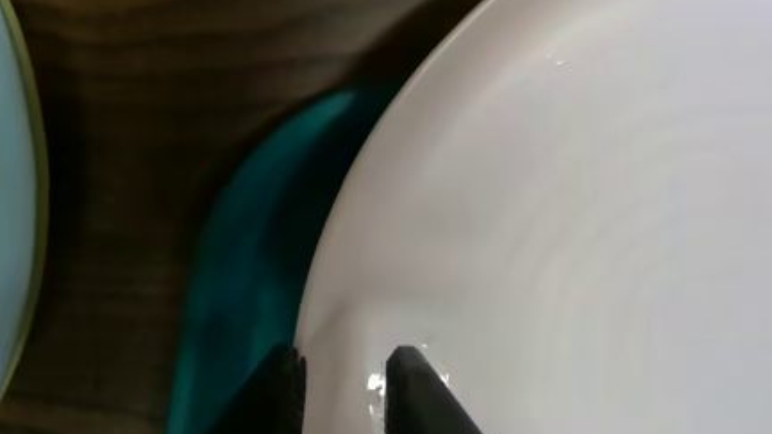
- How far does the hand need to go straight ahead to be even with the white plate @ (x=642, y=140), in meters? Just the number.
= 0.038
- What lateral correction lines the TCP up with the white plate @ (x=642, y=140), in meters?
= right 0.062
- Per the end effector's camera, does it need to go up or down to point at the white plate @ (x=642, y=140)?
= up
